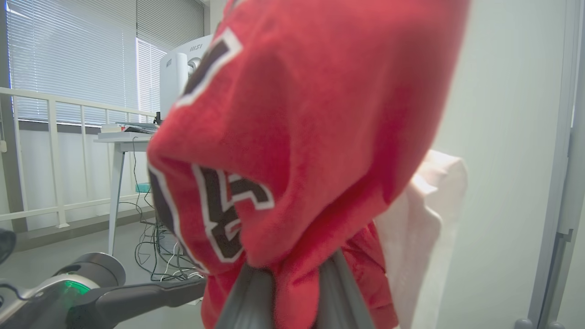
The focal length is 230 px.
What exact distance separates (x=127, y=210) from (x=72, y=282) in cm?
238.5

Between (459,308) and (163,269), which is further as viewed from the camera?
(163,269)

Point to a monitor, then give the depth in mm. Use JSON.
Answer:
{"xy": [178, 77], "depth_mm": 1224}

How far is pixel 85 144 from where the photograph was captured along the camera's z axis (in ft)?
6.411

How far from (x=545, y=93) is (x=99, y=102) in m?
2.817

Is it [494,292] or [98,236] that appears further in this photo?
[98,236]

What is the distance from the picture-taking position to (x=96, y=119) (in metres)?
2.003

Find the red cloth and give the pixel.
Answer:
(292, 136)

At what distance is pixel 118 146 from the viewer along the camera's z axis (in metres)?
1.301

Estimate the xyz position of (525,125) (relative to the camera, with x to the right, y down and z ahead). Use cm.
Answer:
(57.2, -9.1, 53.1)

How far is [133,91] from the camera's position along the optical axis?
85.73 inches

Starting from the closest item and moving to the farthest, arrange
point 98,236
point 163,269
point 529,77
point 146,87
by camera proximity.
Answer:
point 529,77 → point 163,269 → point 98,236 → point 146,87

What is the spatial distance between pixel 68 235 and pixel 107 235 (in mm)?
302

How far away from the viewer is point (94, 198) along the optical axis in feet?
6.739

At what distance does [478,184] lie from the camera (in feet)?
1.896

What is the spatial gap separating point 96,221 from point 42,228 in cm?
35.5

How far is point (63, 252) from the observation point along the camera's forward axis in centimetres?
146.0

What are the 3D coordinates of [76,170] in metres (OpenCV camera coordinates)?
(-1.885, 0.063, 1.918)

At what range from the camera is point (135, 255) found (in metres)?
1.393
